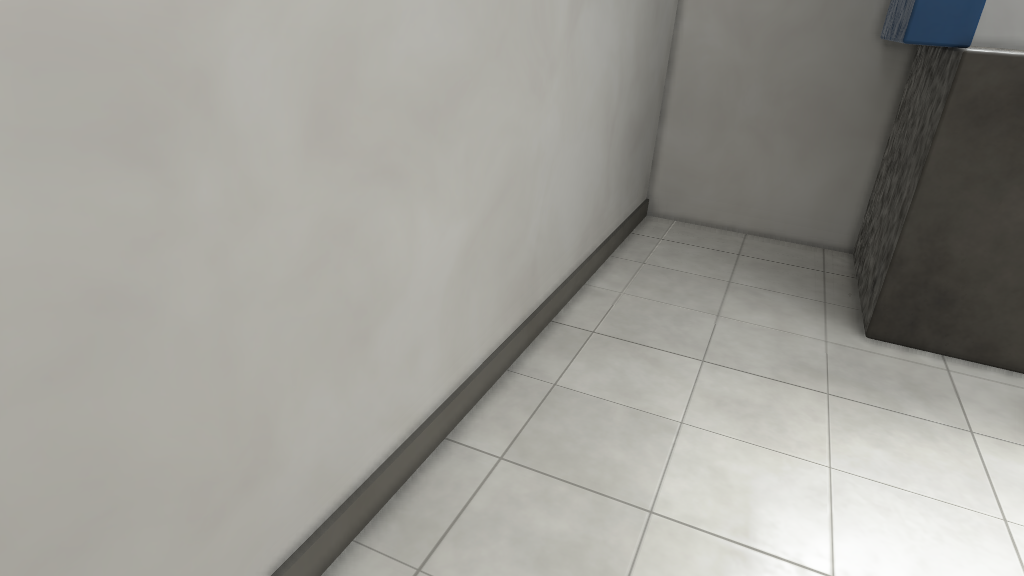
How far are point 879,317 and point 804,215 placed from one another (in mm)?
884

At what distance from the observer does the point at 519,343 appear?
5.454 ft

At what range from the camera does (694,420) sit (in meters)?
1.470

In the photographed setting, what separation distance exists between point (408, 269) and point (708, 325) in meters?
1.175

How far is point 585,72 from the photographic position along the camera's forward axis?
1.696m

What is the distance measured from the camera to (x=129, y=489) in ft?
2.144

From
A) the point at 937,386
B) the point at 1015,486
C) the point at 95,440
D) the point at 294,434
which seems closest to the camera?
the point at 95,440

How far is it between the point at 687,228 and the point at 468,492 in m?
1.940

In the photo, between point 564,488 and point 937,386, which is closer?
point 564,488

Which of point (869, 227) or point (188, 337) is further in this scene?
point (869, 227)

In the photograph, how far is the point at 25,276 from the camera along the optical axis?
0.513 meters

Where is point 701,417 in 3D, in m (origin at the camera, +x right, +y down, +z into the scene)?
(0.454, 0.310, 1.483)

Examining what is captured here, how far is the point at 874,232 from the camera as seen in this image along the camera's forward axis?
221.3 centimetres

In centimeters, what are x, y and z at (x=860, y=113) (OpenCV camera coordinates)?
(137.2, -68.7, 243.9)

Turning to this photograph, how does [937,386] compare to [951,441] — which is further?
[937,386]

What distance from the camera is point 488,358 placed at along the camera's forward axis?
1511mm

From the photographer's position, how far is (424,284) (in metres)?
1.138

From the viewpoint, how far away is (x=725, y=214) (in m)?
2.791

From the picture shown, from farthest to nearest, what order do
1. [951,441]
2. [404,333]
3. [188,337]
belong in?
[951,441], [404,333], [188,337]

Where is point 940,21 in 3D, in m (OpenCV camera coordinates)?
(1.141, -0.709, 1.649)

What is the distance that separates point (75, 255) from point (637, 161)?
225.9 cm

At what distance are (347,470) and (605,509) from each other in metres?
0.493

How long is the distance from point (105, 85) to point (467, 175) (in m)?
0.712
